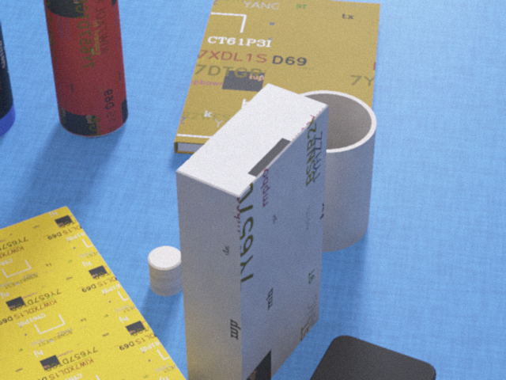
Relative to the camera, the cylinder at (165, 271) sits at a depth of 777 millimetres.
In camera coordinates, the box at (253, 237) has a depth of 640 millimetres.
The depth at pixel (171, 201) is 865 millimetres.
Between pixel (148, 46) and pixel (79, 32), the one more in the foreground is pixel (79, 32).
